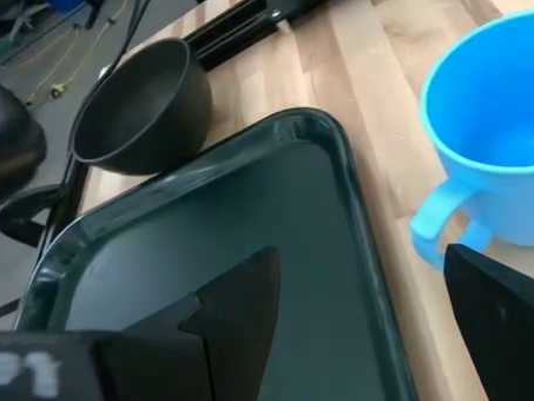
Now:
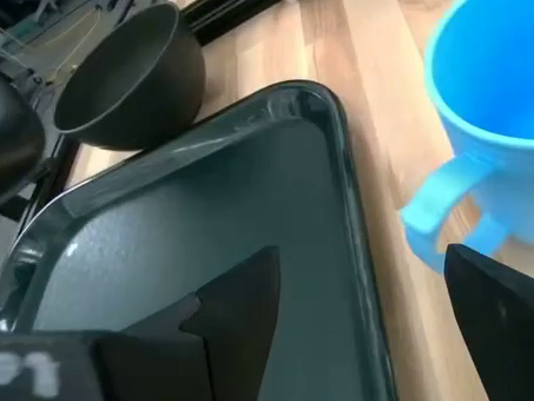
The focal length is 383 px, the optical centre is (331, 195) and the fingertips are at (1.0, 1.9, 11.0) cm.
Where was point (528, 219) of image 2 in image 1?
[508, 224]
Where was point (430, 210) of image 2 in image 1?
[431, 222]
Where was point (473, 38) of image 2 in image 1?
[458, 81]
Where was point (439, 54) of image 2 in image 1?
[432, 93]
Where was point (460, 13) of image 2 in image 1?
[451, 58]
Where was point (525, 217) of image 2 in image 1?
[505, 222]
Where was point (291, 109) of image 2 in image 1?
[297, 133]
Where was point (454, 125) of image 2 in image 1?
[448, 156]
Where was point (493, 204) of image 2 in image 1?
[479, 214]
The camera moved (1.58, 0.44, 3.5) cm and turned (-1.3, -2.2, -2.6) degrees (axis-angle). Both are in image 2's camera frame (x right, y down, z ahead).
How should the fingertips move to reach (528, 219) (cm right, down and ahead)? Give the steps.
Match in image 1: (508, 224)
Lens distortion: small
Without the rotation = (508, 224) rotated by (1.3, 2.2, 2.6) degrees = (525, 224)
Disparity in y = 224 − 219 = 5 px, too small to triangulate
Depth by eye ≈ 14.0 cm
Right of the camera = (x − centre x) × depth ÷ focal length = (528 − 331) × 14.0 ÷ 383 = 7.2 cm
Down from the camera = (y − centre y) × depth ÷ focal length = (219 − 195) × 14.0 ÷ 383 = 0.9 cm
From the fingertips = (right, down, depth) − fingertips = (7.2, 0.9, 14.0) − (1.0, 1.9, 11.0) = (6.2, -1.0, 3.0) cm
Would closing now pinch that exact spot? no
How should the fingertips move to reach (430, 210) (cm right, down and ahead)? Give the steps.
Match in image 1: (431, 222)
Lens distortion: small
Without the rotation = (431, 222) rotated by (1.3, 2.2, 2.6) degrees = (446, 218)
Disparity in x = 446 − 430 = 16 px
Pixels from centre = 446 − 331 = 115 px
Depth = (focal length × move right − pixels from centre × move ahead) ÷ disparity = (383 × 1.58 − 115 × 3.5) ÷ 16 = (605.14 − 402.5) ÷ 16 = 202.64 ÷ 16 = 12.7 cm
Right of the camera = (x − centre x) × depth ÷ focal length = (430 − 331) × 12.7 ÷ 383 = 3.3 cm
Down from the camera = (y − centre y) × depth ÷ focal length = (210 − 195) × 12.7 ÷ 383 = 0.5 cm
From the fingertips = (right, down, depth) − fingertips = (3.3, 0.5, 12.7) − (1.0, 1.9, 11.0) = (2.3, -1.4, 1.7) cm
Would closing now pinch that exact spot? no
